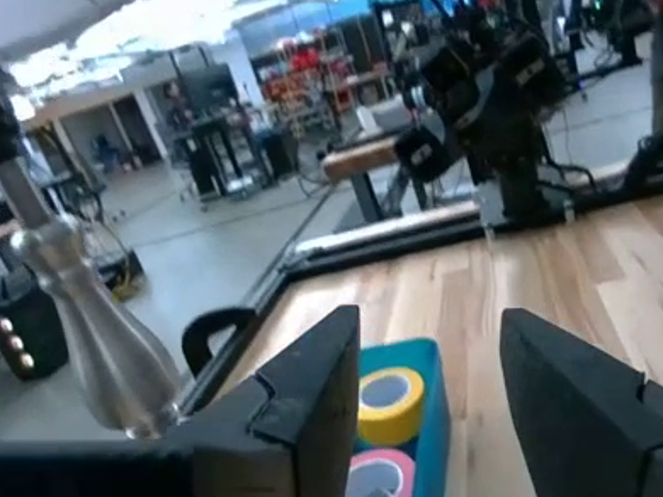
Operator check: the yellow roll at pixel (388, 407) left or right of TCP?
Horizontally, the yellow roll at pixel (388, 407) is offset from the gripper to the left.
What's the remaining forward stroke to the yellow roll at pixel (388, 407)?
Ignoring sideways offset, the yellow roll at pixel (388, 407) is ahead of the fingertips along the gripper's axis by 23.4cm.
